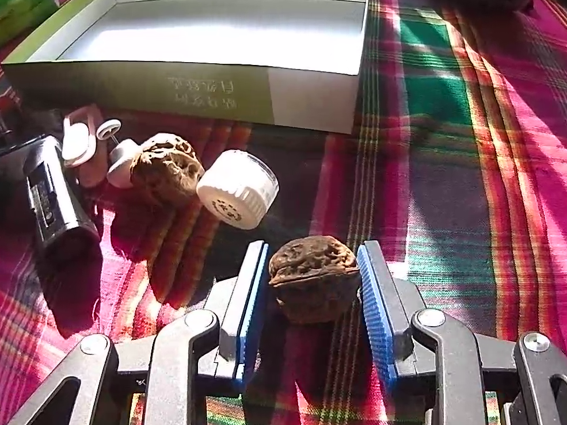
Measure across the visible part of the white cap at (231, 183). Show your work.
True span ≈ 2.7 cm
Edge pixels: (210, 166), (267, 212)
Span in pixels = √((267 − 210)² + (212 − 166)²) = 73 px
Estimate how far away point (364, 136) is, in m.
0.169
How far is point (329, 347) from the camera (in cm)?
10.8
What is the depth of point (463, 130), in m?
0.172
